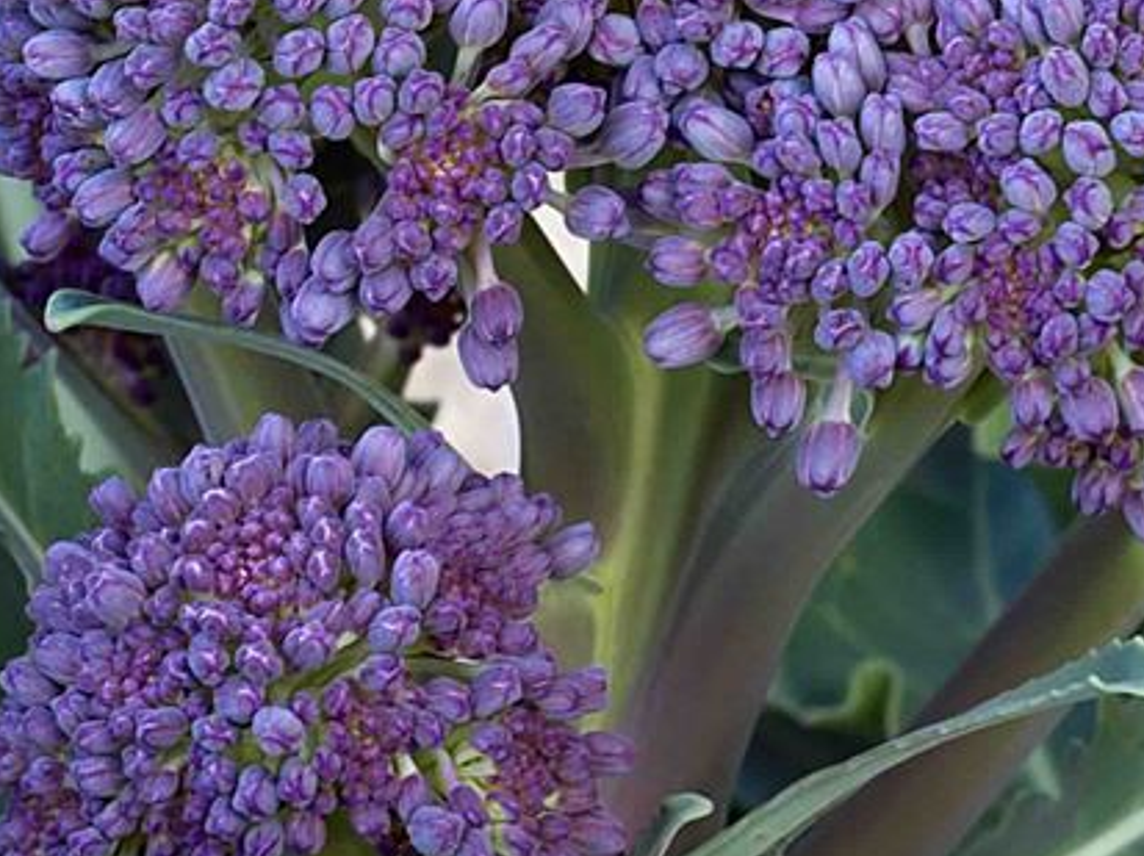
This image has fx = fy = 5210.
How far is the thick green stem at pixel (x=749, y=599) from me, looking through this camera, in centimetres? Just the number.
40.0
